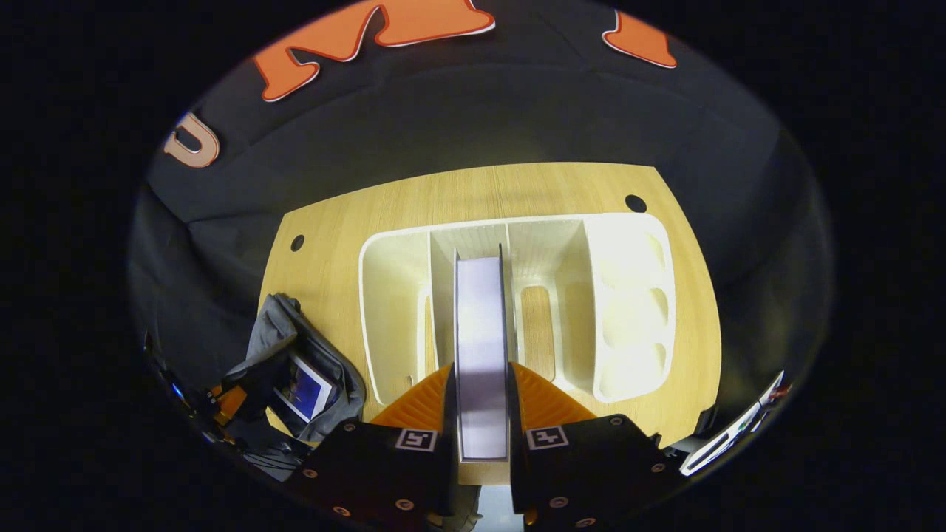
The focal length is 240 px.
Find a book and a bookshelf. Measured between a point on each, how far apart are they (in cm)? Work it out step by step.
Book: pixel (480, 347), depth ≈ 14.5 cm
Bookshelf: pixel (628, 296), depth ≈ 21.0 cm
Gap across the image ≈ 16.0 cm
Depth gap = 21.0 - 14.5 = 6.5 cm
Straight-line distance = √(gap across the image² + depth gap²) = √(16.0² + 6.5²) = 17.3 cm
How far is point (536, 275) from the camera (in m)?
0.367
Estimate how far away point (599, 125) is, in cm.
31.4
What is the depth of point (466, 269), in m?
0.169
